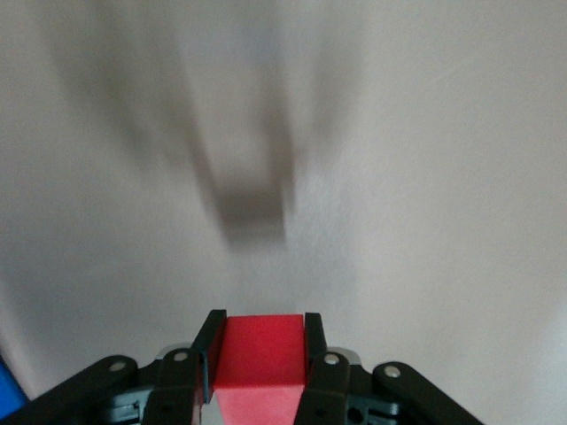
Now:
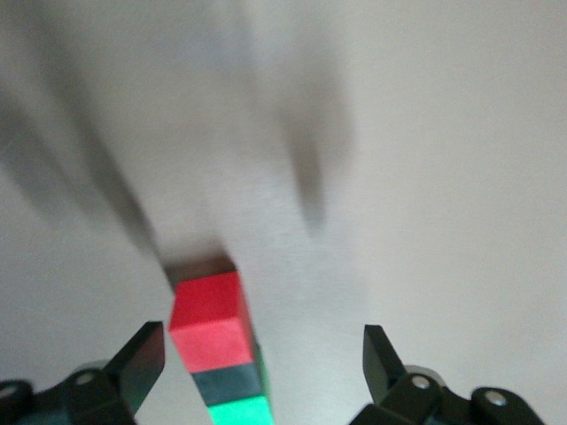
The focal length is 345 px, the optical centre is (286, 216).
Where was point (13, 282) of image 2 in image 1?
[115, 327]
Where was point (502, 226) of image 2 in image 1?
[469, 334]
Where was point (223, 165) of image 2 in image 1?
[276, 276]
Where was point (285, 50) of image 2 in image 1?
[330, 220]
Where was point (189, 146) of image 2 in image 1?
[255, 264]
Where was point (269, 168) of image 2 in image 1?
[306, 282]
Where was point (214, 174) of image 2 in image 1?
[268, 281]
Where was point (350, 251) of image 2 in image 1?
[354, 337]
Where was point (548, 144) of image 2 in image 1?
[506, 288]
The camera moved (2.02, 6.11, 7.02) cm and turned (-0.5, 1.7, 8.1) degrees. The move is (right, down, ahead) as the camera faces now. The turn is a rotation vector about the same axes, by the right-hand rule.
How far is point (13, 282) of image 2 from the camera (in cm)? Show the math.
Match in image 1: (115, 327)
Lens distortion: small
With the camera's turn undone = (115, 327) rotated by (0.5, -1.7, -8.1) degrees = (120, 349)
Parallax in x = 120 - 13 = 107 px
Pixels from centre = 120 - 286 = -166 px
Depth = (focal length · move right - pixels from centre · move ahead) / parallax = (345 · 2.02 - (-166) · 7.02) / 107 = (696.9 - (-1165.32)) / 107 = 1862.22 / 107 = 17.4 cm
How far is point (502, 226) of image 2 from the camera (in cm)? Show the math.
Match in image 1: (469, 334)
Lens distortion: small
With the camera's turn undone = (469, 334) rotated by (0.5, -1.7, -8.1) degrees = (470, 303)
Parallax in y = 303 - 226 = 77 px
Pixels from centre = 303 - 216 = 87 px
Depth = (focal length · move down - pixels from centre · move ahead) / parallax = (345 · 6.11 - 87 · 7.02) / 77 = (2107.95 - 610.74) / 77 = 1497.21 / 77 = 19.4 cm
